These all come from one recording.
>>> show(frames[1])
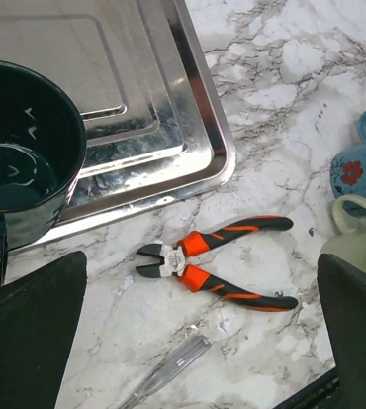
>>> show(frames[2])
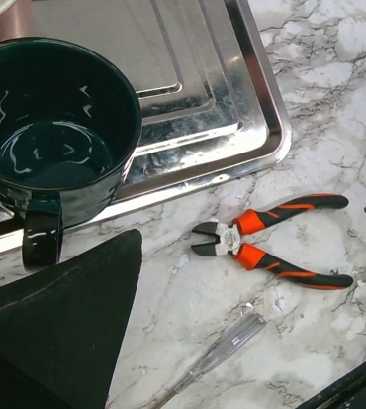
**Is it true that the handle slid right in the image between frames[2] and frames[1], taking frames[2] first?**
No

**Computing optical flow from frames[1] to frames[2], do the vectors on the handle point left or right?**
Right

